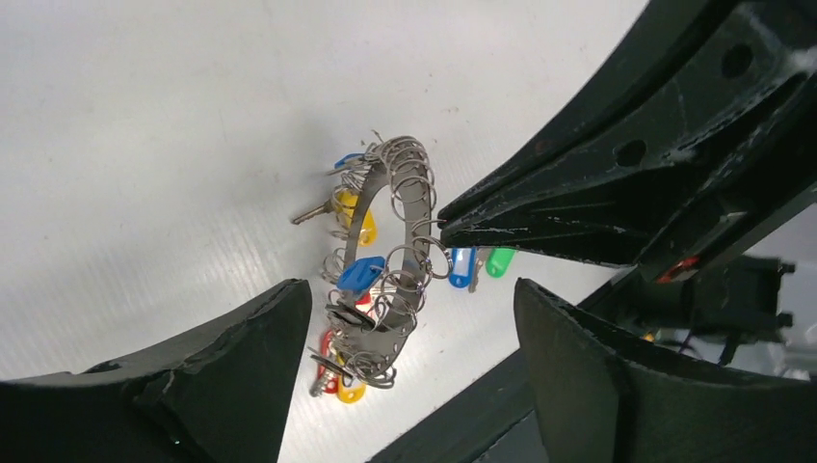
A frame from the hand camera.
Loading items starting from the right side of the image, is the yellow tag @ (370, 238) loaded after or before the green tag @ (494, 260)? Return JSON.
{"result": "after"}
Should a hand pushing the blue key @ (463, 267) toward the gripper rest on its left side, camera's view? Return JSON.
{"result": "no"}
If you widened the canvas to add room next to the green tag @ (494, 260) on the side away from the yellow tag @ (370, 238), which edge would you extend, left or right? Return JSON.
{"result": "right"}
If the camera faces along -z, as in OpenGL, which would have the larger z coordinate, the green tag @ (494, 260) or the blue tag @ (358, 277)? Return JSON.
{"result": "the blue tag"}
